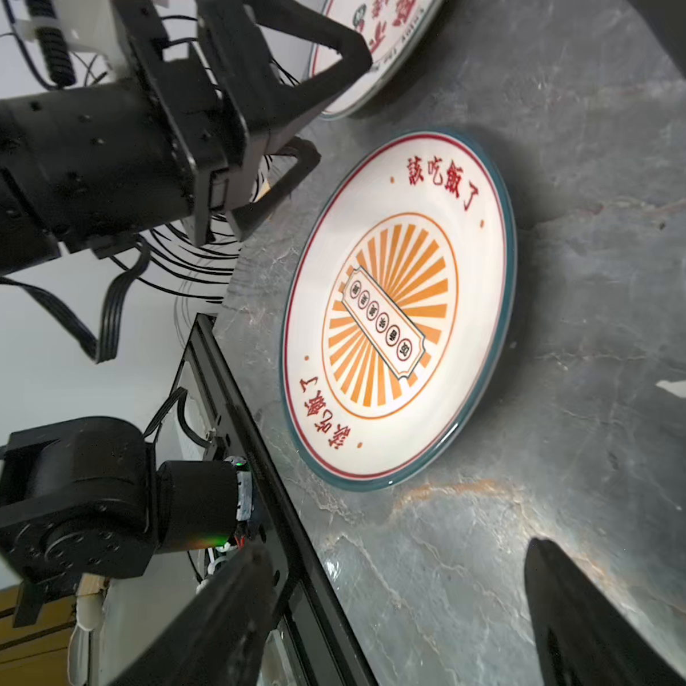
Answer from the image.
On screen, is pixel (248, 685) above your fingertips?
No.
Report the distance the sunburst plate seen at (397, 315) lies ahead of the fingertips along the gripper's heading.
15.6 centimetres.
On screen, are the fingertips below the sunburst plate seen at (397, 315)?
Yes.
